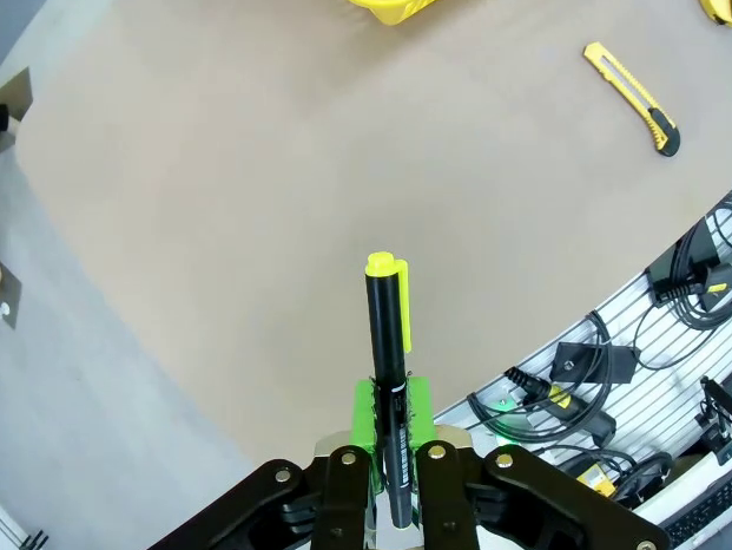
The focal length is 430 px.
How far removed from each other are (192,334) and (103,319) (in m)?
1.320

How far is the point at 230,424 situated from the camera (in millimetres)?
482

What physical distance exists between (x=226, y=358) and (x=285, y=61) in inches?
12.51

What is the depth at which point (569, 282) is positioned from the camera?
0.406m

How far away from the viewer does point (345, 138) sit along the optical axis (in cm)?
38.1

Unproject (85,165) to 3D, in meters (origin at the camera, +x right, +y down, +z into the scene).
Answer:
(-0.318, -0.124, 0.400)

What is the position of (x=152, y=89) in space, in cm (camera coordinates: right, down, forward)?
(-22.0, -19.2, 37.3)

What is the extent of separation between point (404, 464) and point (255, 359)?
0.341 metres

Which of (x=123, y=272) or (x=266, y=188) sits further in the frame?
(x=123, y=272)

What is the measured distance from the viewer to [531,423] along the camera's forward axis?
23.55 inches

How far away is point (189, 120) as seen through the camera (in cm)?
38.2

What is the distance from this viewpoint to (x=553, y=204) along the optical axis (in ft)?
1.265

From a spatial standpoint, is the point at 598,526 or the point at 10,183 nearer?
the point at 598,526

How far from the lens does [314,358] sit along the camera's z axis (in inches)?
17.59

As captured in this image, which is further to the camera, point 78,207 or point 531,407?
point 531,407

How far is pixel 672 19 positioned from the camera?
31.5 centimetres

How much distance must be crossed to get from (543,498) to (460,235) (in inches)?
13.10

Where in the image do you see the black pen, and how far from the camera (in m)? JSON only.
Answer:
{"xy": [387, 332], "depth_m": 0.129}
